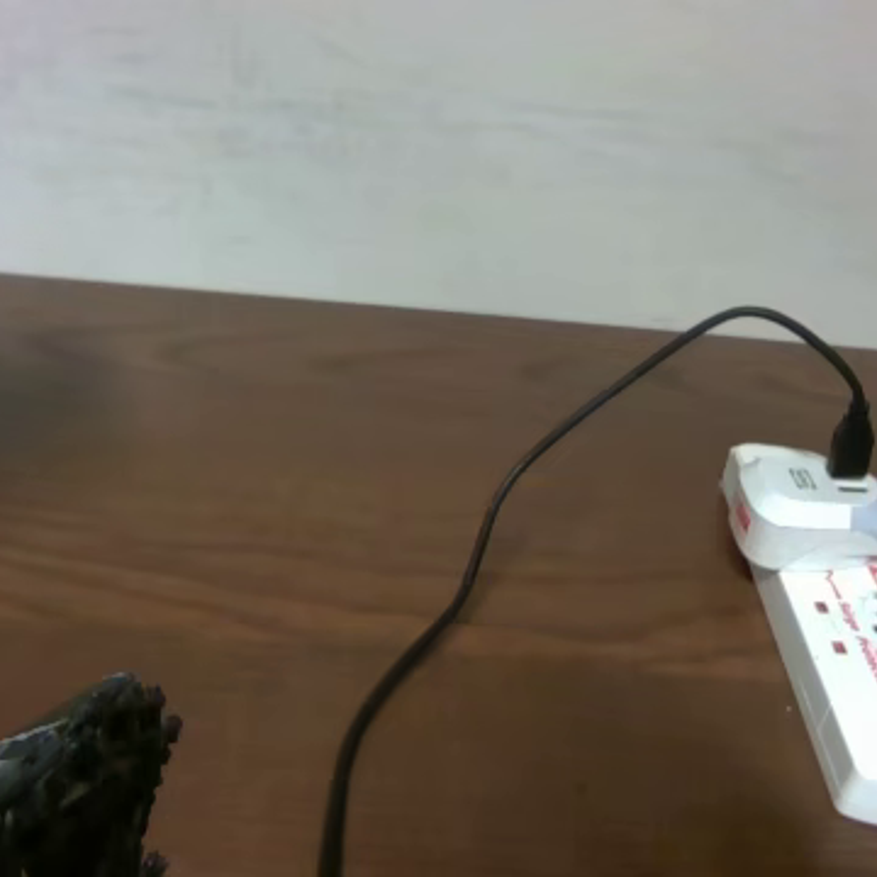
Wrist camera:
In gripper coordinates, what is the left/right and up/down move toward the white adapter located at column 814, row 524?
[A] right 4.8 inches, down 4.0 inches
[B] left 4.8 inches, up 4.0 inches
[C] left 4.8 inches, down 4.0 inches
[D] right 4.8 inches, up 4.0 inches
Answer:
[A]
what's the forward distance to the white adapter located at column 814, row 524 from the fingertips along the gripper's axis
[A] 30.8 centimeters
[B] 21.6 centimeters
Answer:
[B]
